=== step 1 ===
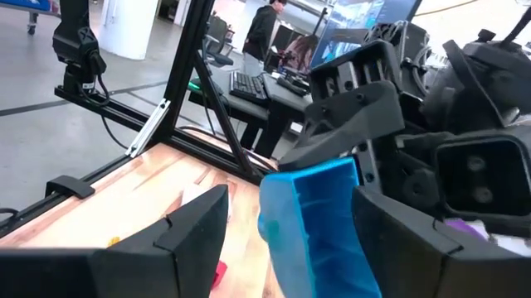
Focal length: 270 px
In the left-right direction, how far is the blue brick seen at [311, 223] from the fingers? 0.012 m to the right or so.
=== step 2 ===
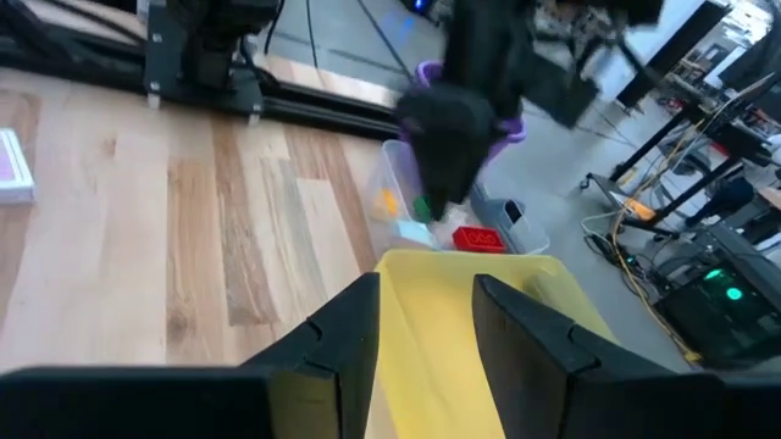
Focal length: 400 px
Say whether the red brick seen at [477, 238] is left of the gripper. Nope.
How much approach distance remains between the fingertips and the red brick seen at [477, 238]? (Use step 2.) Approximately 0.363 m.
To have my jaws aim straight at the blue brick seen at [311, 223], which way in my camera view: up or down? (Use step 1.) Nudge it down.
